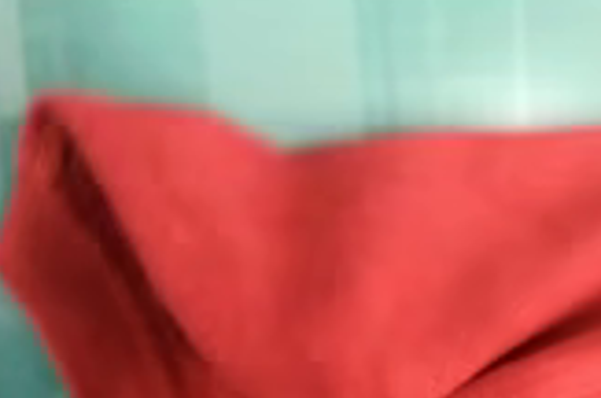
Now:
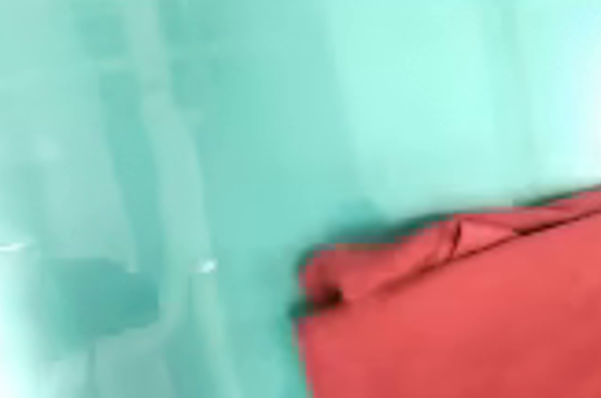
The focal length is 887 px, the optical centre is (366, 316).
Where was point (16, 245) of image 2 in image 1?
out of view
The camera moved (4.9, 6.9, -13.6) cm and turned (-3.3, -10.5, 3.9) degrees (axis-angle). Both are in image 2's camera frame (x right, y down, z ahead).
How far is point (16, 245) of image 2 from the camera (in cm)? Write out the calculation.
Same point in image 1: out of view, so can't triangulate
Depth by eye ≈ 34.7 cm
